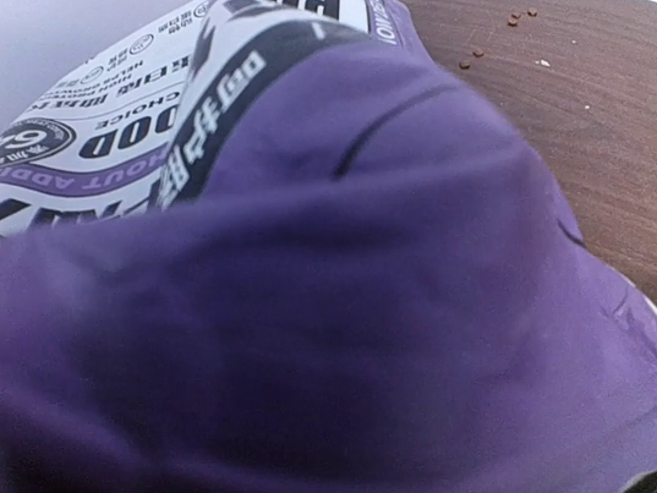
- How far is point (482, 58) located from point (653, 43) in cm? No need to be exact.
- 18 cm
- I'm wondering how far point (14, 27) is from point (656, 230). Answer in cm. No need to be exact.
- 55 cm
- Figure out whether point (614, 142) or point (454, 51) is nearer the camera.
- point (614, 142)
